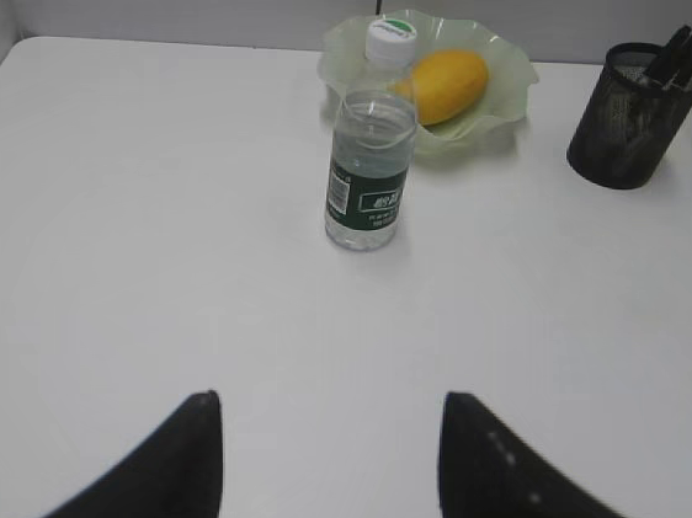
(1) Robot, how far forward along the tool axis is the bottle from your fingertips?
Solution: 12.4 inches along the approach axis.
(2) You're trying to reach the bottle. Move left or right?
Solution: Confirmed: right.
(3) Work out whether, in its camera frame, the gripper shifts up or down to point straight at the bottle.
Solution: Move up in the image.
